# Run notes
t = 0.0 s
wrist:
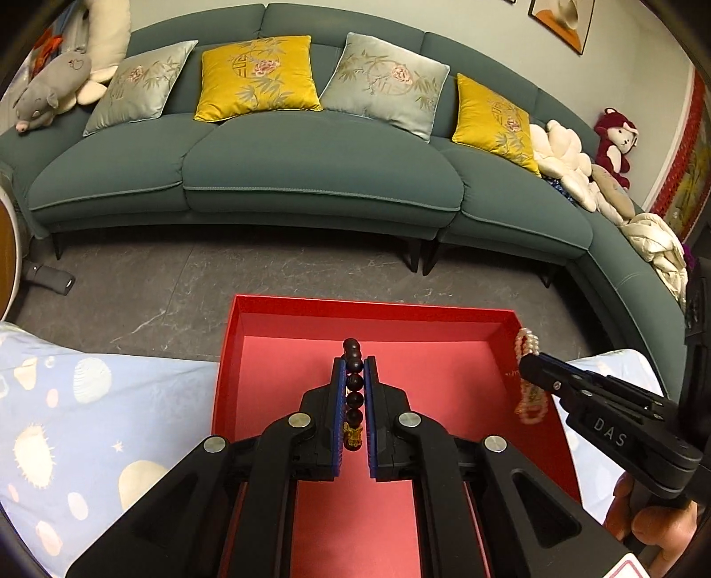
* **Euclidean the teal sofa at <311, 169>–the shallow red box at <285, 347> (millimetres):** 469
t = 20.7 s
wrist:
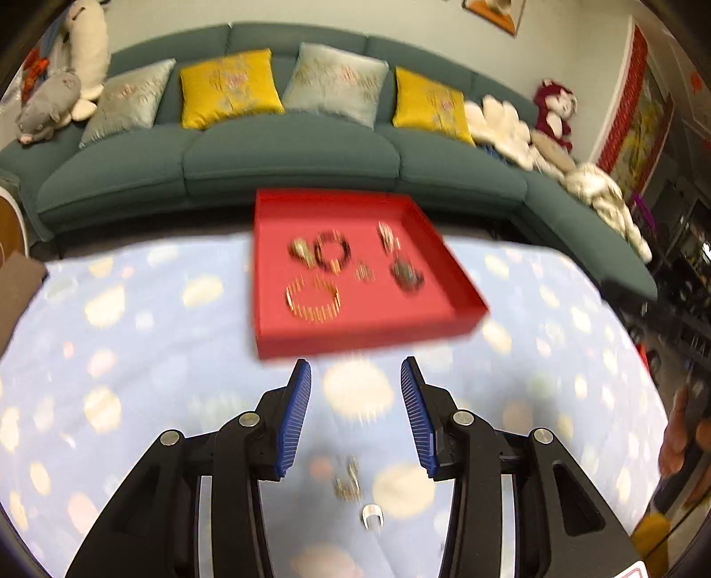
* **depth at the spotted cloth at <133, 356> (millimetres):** 204
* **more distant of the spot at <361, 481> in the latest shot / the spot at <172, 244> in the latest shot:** spot at <172, 244> in the latest shot
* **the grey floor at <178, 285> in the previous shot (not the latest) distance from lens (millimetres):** 684
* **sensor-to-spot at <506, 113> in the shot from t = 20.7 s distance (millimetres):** 1214
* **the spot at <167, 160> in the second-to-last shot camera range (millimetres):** 476
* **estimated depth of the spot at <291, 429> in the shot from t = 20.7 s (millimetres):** 80
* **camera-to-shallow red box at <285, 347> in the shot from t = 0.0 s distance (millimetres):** 211
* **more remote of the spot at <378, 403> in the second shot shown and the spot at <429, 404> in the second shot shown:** spot at <378, 403> in the second shot shown
